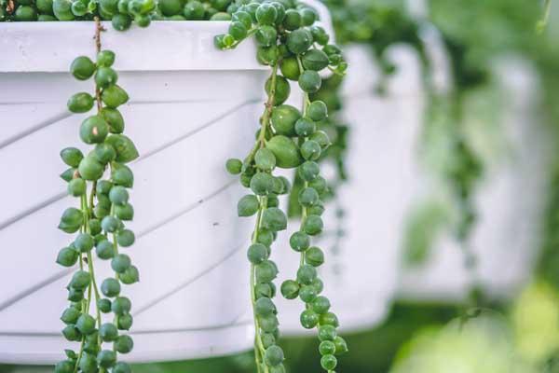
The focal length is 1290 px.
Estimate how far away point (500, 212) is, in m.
0.776
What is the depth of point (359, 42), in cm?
55.9
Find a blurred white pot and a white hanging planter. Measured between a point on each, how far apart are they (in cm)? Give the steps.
Blurred white pot: pixel (497, 205), depth ~ 77.7 cm
White hanging planter: pixel (365, 197), depth ~ 57.2 cm
Difference in the image plane ~ 9.3 cm
Depth difference = 77.7 - 57.2 = 20.5 cm
Total distance = sqrt(difference in the image plane**2 + depth difference**2) = sqrt(9.3**2 + 20.5**2) = 22.5 cm
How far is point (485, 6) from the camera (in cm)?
74.8
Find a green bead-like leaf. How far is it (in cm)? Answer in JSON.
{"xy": [123, 147], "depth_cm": 40.2}
